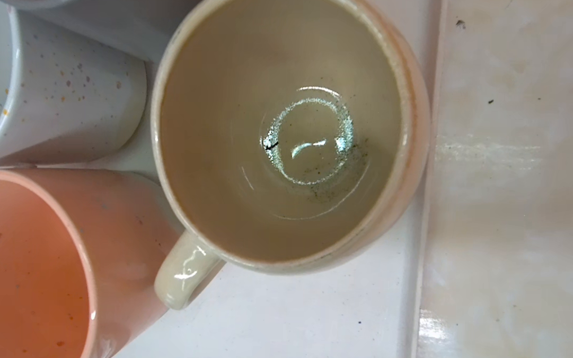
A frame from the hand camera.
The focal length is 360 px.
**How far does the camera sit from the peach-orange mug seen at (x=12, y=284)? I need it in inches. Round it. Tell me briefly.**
Estimated at 7 inches.

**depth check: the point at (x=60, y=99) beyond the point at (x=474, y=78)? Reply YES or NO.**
NO

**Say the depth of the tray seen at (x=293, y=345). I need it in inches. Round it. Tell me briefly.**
About 8 inches.

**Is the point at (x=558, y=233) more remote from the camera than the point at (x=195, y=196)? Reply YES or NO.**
YES

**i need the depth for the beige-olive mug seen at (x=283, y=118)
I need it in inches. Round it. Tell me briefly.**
7 inches or so.

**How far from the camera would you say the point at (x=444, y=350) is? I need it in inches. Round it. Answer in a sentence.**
The point at (x=444, y=350) sits about 8 inches away.

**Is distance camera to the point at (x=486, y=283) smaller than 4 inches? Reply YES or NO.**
NO

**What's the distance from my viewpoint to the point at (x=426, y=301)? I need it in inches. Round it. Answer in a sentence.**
The depth is 8 inches.

